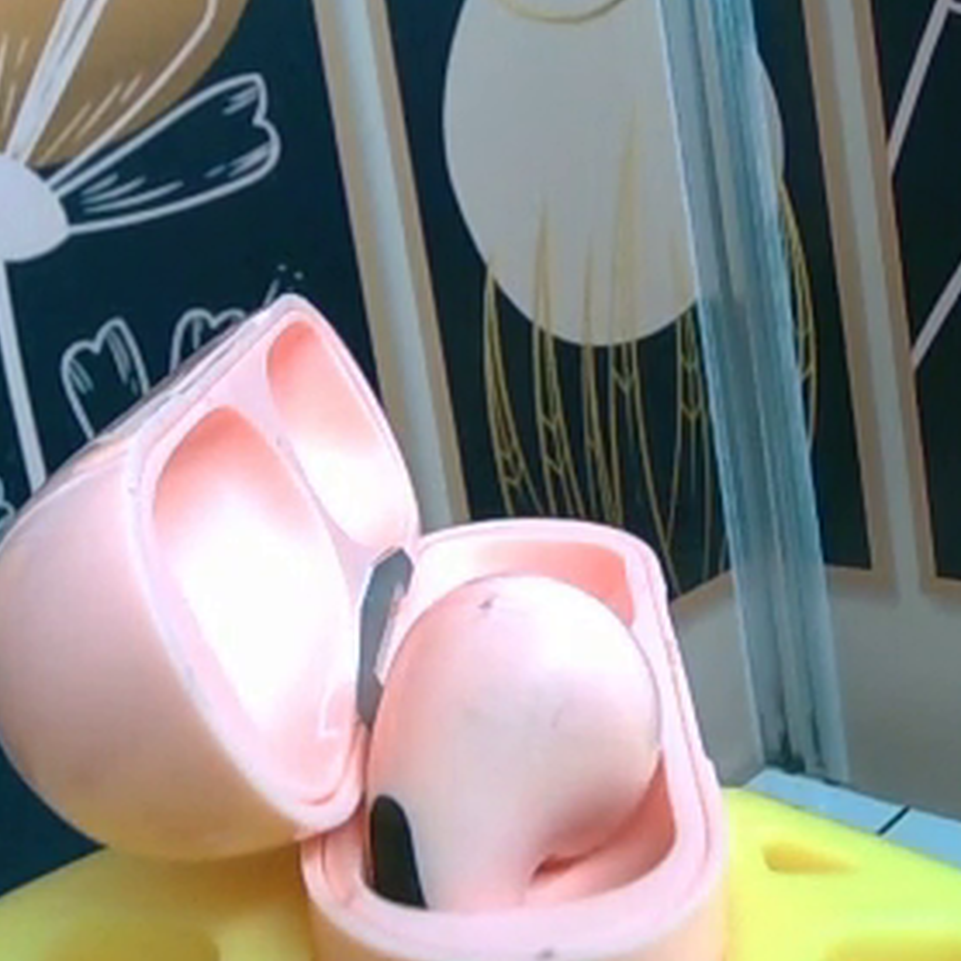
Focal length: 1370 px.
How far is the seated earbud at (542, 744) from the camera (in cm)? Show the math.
Physical span ≈ 1.5 cm
Edges: (371, 744), (658, 744)
Span in the image = 658 − 371 = 287 px
Depth = focal length × physical span / span in the image = 1370 × 1.5 / 287 = 7.2 cm
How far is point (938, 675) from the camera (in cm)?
82.2
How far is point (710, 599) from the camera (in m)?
0.853
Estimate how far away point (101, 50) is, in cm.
56.3
